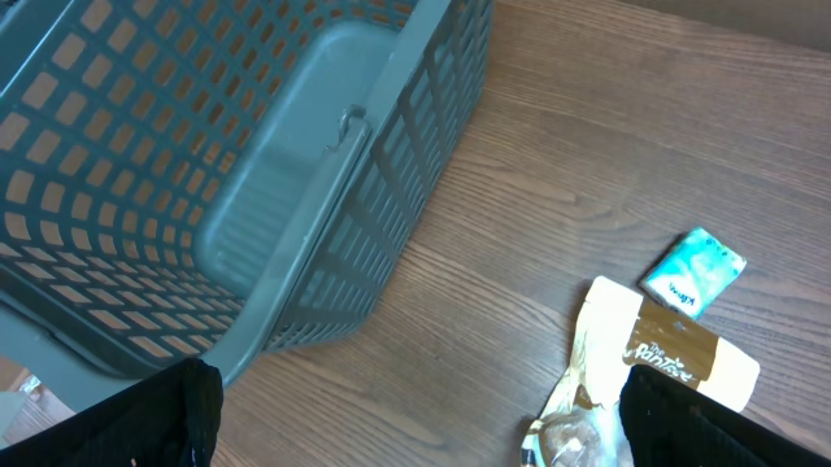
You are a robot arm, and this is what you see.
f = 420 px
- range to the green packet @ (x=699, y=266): 37.8 centimeters.
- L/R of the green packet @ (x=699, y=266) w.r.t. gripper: Right.
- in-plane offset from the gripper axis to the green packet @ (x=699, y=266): Right by 25.5 centimeters; down by 12.0 centimeters.
